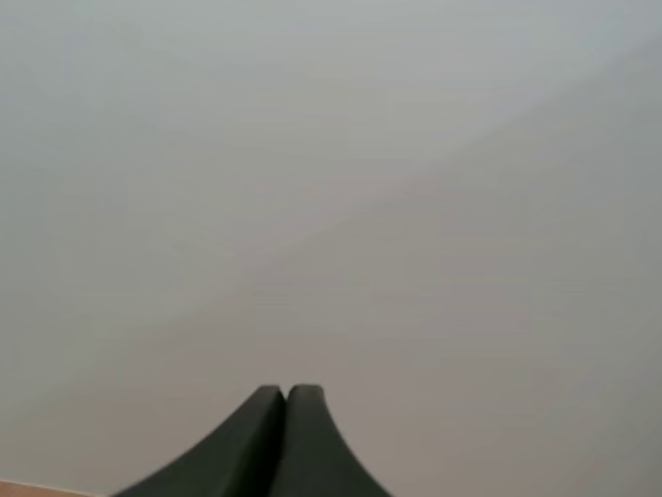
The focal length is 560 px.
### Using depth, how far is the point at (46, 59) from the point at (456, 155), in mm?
Around 339 mm, point to point.

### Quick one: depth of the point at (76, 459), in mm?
Looks like 517 mm.

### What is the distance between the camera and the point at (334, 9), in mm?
I'd say 427 mm.

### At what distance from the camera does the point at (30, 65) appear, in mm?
Roughly 460 mm from the viewpoint.

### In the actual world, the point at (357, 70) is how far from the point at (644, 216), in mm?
~254 mm

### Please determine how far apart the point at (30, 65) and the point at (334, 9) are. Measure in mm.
I get 251 mm.

